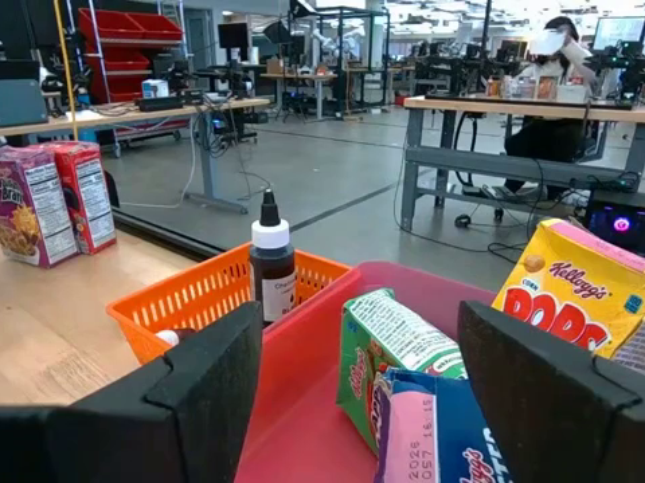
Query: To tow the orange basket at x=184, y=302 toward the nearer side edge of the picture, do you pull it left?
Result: Yes
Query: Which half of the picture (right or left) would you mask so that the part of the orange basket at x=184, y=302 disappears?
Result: Left
